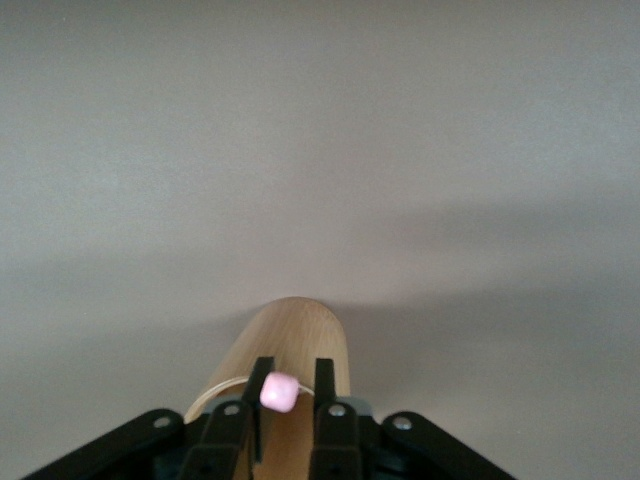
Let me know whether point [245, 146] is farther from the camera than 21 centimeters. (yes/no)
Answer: yes
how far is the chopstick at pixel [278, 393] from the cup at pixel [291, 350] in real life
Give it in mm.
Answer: Close to 68 millimeters.
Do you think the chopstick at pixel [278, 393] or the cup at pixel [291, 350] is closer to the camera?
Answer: The chopstick is in front.
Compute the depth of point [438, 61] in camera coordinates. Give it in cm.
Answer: 26.4 centimeters.
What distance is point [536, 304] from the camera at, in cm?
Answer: Approximately 28.6 centimeters.
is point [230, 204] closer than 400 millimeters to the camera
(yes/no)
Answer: yes
